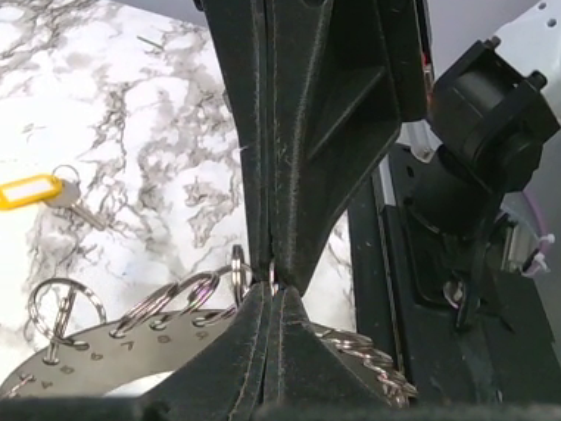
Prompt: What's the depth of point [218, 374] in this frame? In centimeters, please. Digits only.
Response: 8.8

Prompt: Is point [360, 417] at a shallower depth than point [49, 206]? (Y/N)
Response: Y

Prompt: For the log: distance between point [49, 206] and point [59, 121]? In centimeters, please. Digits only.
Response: 9.8

